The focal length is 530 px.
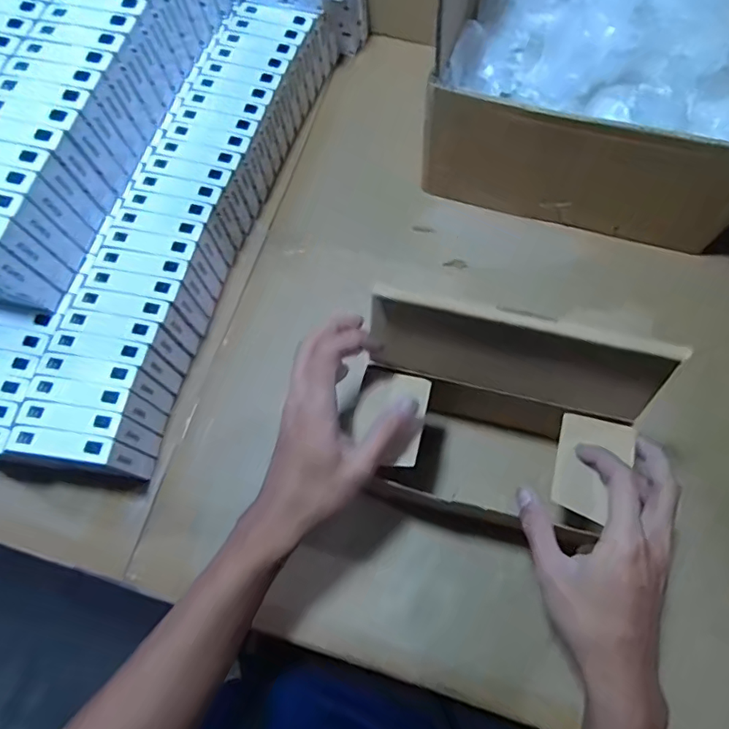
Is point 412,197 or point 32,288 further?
point 412,197

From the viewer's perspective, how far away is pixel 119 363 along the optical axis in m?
0.46

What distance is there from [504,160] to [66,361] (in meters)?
0.45

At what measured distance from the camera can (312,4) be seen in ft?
1.85

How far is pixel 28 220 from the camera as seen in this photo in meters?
0.42

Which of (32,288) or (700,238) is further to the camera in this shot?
(700,238)

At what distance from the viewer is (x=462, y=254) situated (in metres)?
0.58

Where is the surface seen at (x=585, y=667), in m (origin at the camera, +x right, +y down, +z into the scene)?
(0.138, 0.189, 0.332)

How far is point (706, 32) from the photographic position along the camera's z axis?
47.6 cm

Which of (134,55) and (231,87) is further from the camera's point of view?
(231,87)

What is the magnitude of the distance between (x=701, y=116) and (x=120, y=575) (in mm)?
666

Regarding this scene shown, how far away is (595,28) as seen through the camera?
443 mm

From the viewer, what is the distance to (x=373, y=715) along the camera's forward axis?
1.461ft

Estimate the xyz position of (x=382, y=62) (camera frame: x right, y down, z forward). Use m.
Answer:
(0.021, -0.348, 0.604)

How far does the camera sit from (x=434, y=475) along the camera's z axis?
0.49 meters

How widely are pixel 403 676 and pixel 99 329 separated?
0.39 m

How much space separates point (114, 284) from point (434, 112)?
33.2 cm

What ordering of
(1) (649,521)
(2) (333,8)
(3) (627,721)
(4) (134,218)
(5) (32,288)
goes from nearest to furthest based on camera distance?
(3) (627,721), (1) (649,521), (5) (32,288), (4) (134,218), (2) (333,8)

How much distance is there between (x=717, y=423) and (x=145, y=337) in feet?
1.70

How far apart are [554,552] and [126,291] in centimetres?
41.0

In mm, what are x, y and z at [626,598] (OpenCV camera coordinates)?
(166, 148, 333)

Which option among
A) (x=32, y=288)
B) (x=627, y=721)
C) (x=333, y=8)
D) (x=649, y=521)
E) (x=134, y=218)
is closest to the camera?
(x=627, y=721)

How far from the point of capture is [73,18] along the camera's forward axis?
47.2 centimetres
